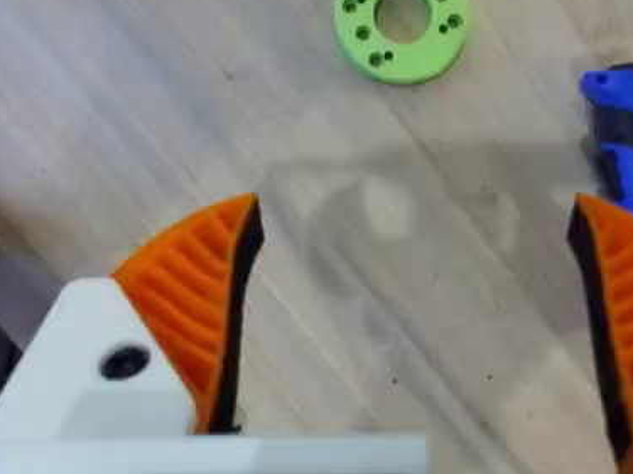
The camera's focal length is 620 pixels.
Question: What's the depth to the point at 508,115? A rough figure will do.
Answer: Close to 41 centimeters.

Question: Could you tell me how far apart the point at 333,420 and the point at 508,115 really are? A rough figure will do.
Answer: 26 centimeters

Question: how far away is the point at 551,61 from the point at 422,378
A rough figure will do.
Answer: Just about 25 centimeters.

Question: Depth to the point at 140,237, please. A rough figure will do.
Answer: That's 45 centimeters.

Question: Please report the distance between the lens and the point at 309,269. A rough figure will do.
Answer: Roughly 45 centimeters from the viewpoint.

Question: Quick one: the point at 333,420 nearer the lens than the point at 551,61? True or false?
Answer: False.

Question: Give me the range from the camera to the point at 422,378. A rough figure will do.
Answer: Depth: 45 centimeters.

